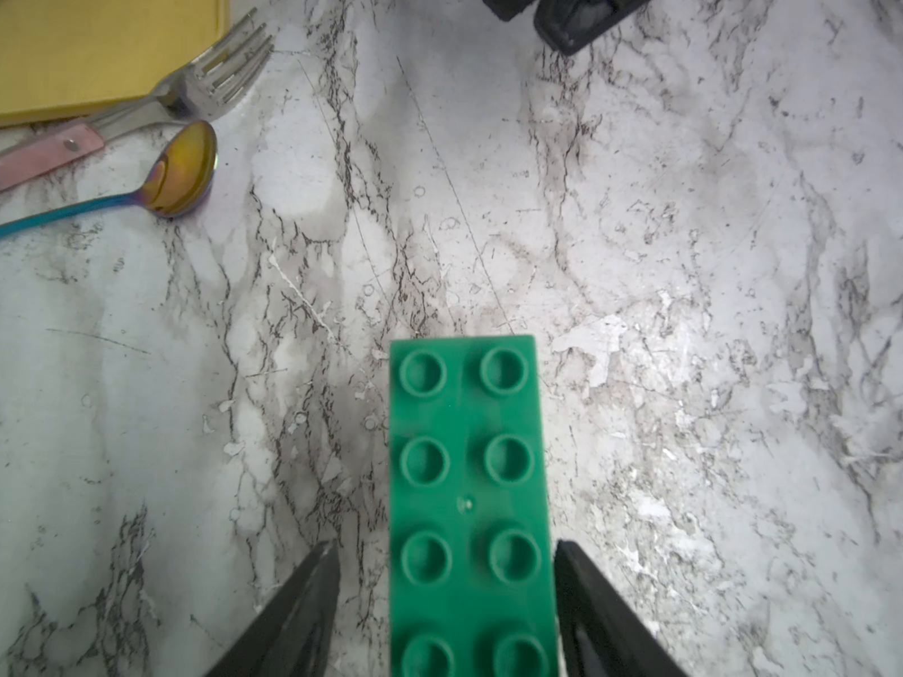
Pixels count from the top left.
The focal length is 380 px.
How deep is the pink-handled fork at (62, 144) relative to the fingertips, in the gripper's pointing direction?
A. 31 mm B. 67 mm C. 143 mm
C.
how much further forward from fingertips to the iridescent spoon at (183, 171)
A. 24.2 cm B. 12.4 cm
B.
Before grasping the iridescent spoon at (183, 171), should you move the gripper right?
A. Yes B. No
B.
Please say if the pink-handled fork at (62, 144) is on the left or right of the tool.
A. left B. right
A.
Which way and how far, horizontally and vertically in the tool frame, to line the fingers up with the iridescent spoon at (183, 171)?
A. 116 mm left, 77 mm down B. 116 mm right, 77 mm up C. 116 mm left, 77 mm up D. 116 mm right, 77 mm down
C.
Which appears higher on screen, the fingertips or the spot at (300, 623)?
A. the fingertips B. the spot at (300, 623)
A.
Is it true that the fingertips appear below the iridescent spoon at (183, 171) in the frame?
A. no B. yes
B.
